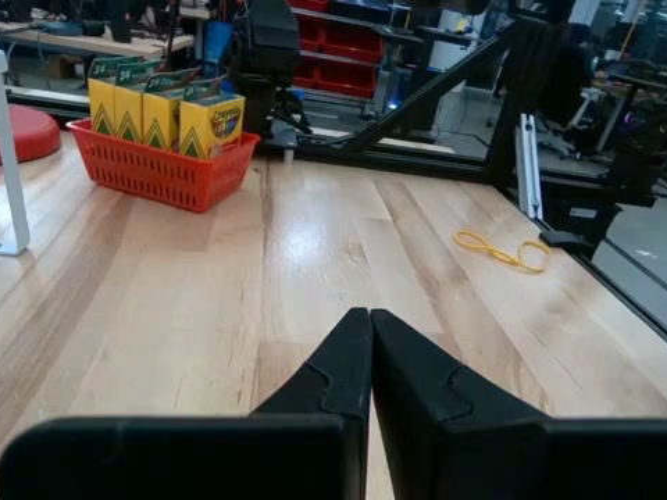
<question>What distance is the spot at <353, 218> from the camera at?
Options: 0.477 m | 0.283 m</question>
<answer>0.477 m</answer>
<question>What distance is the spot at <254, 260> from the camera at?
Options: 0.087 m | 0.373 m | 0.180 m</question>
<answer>0.373 m</answer>
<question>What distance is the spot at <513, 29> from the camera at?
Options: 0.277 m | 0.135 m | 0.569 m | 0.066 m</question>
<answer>0.569 m</answer>
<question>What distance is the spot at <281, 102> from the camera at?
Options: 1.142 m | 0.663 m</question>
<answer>0.663 m</answer>
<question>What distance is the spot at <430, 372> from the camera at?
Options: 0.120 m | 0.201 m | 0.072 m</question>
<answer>0.072 m</answer>
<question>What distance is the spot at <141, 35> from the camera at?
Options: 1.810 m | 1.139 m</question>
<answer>1.810 m</answer>
